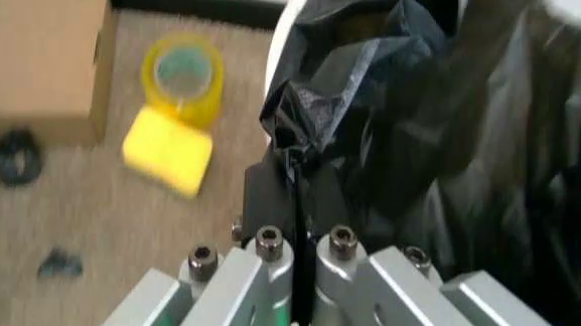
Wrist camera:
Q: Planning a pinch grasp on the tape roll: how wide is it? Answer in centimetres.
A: 12.2 cm.
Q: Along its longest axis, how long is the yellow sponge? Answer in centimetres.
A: 11.4 cm.
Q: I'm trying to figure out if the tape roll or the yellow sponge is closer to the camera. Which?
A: The yellow sponge.
